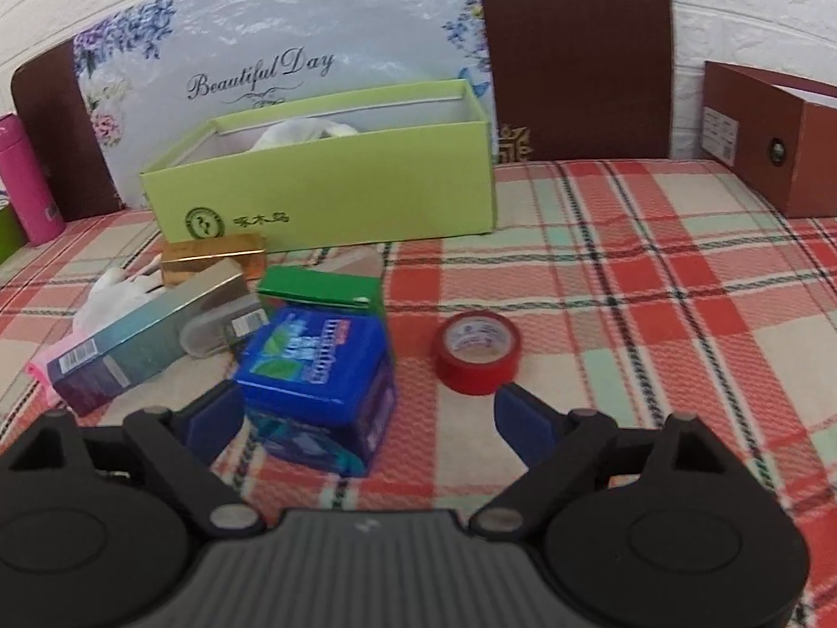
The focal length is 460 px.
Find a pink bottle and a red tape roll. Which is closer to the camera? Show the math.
Pink bottle: at (24, 180), depth ~ 49.2 cm
Red tape roll: at (477, 349), depth ~ 22.5 cm
Depths: 22.5 < 49.2
Answer: red tape roll
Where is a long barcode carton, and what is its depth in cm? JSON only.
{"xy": [146, 345], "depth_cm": 25.7}
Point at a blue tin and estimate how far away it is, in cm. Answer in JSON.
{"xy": [320, 363], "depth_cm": 17.7}
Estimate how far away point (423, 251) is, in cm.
33.4
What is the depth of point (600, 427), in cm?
8.3
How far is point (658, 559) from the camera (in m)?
0.041
